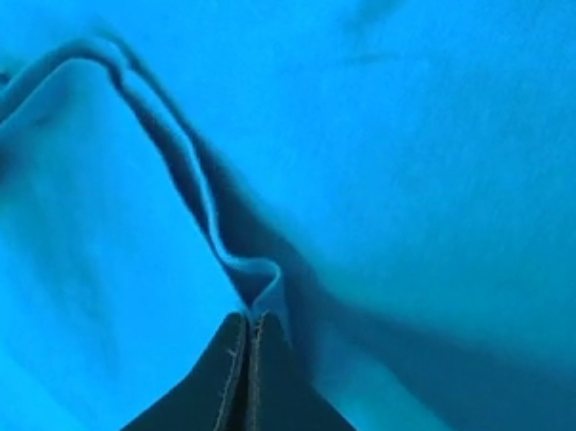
Query: Need depth of the teal shirt seen at x=525, y=113 from the camera. Give it in inches. Return JSON.
Result: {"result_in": 4.4}
Query: Need depth of pixel x=384, y=136 from the camera. Give it in inches. Return JSON.
Result: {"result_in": 5.2}
Query: Need depth of pixel x=315, y=88 from the camera. Give it in inches. Return JSON.
Result: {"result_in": 5.6}
Query: Need depth of pixel x=199, y=412 from the camera. Give it in inches. Return JSON.
Result: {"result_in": 3.7}
